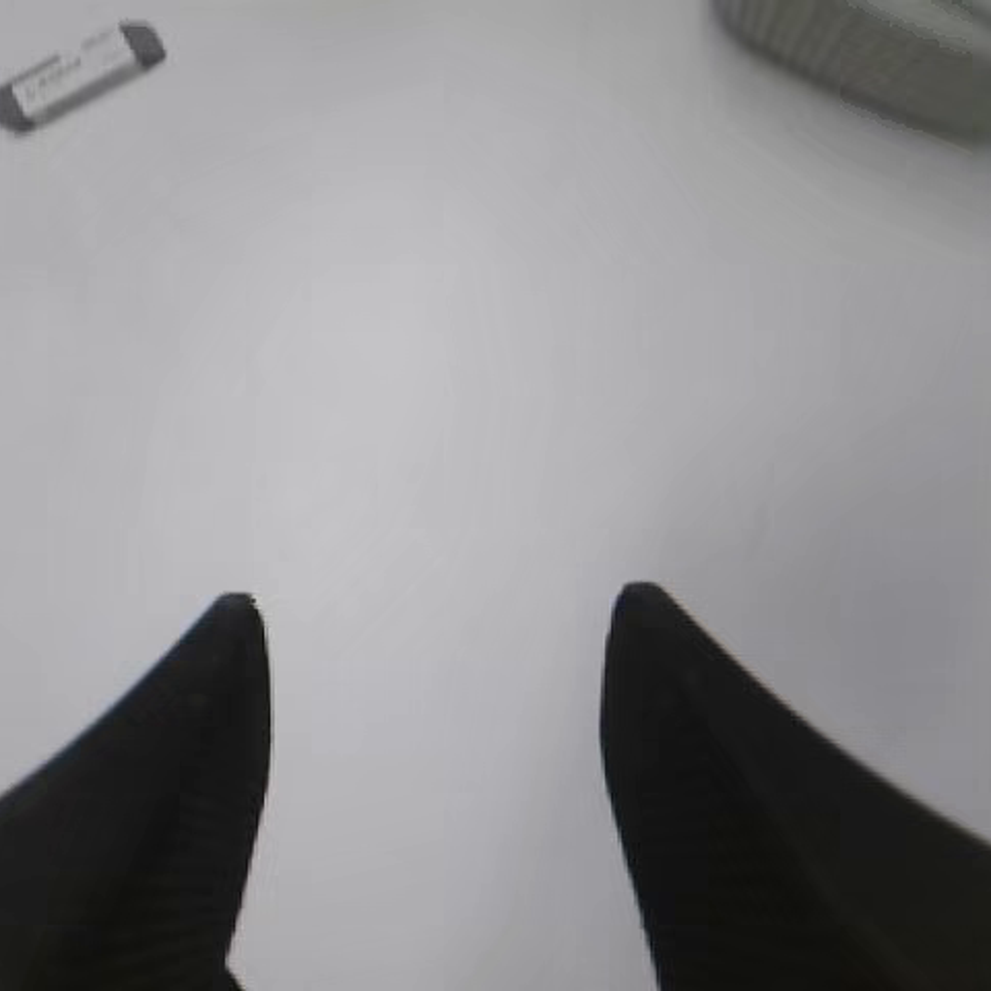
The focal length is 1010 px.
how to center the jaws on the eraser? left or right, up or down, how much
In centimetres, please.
left: 10.6 centimeters, then up: 5.4 centimeters
